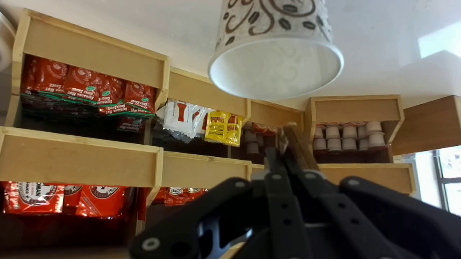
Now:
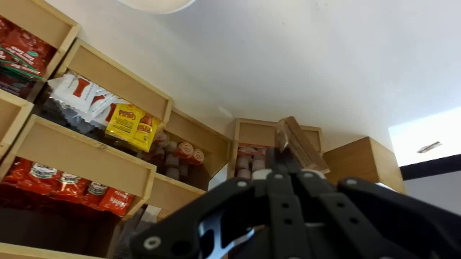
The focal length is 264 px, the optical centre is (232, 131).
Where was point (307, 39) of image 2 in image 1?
[397, 34]
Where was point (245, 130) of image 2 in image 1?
[321, 107]
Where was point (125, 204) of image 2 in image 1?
hidden
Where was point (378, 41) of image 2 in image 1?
out of view
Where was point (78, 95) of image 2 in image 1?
[182, 119]
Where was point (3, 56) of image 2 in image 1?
[125, 108]
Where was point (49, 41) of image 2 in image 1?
[153, 84]
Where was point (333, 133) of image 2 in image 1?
[414, 96]
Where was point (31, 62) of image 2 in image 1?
[145, 107]
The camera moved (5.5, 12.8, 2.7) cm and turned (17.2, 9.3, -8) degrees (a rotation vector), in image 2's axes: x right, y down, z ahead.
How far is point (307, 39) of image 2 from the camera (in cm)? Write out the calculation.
Match in image 1: (397, 34)
Lens distortion: small
Without the rotation = (397, 34) rotated by (-17.2, -9.3, 8) degrees = (341, 139)
Parallax in y = 139 - 39 = 100 px
Pixels from centre = 139 - 131 = 8 px
Depth = (focal length * move down - pixels from centre * move ahead) / parallax = (264 * 12.8 - 8 * 2.7) / 100 = (3379.2 - 21.6) / 100 = 3357.6 / 100 = 33.6 cm
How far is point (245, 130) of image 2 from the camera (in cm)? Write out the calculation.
Match in image 1: (321, 107)
Lens distortion: small
Without the rotation = (321, 107) rotated by (-17.2, -9.3, 8) degrees = (274, 196)
Parallax in y = 196 - 130 = 66 px
Pixels from centre = 196 - 131 = 65 px
Depth = (focal length * move down - pixels from centre * move ahead) / parallax = (264 * 12.8 - 65 * 2.7) / 66 = (3379.2 - 175.5) / 66 = 3203.7 / 66 = 48.5 cm
